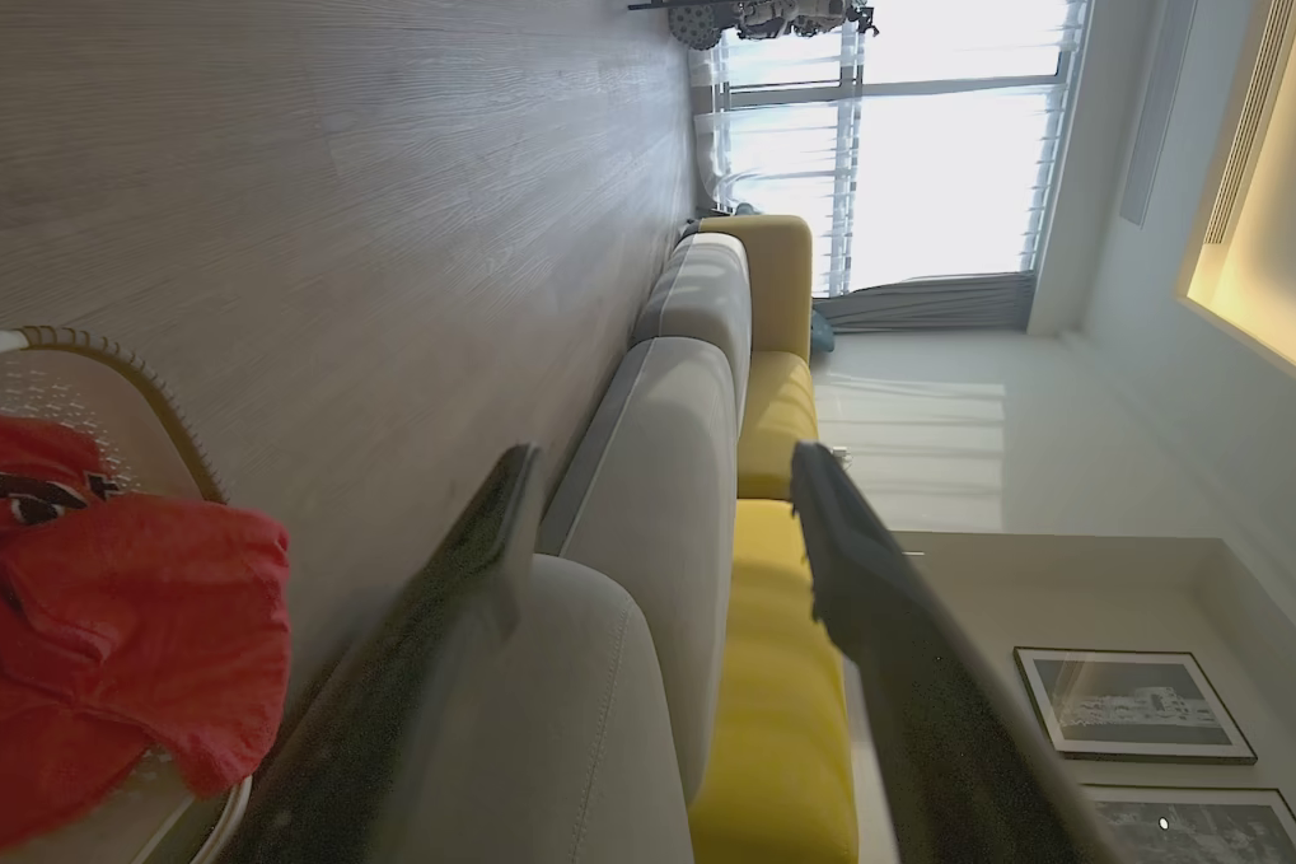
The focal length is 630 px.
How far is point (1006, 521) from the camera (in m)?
2.49
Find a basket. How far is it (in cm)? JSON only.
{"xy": [104, 382], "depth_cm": 31.4}
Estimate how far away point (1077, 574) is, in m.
2.51
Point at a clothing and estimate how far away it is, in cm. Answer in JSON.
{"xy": [66, 611], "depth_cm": 29.2}
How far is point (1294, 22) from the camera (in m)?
2.56
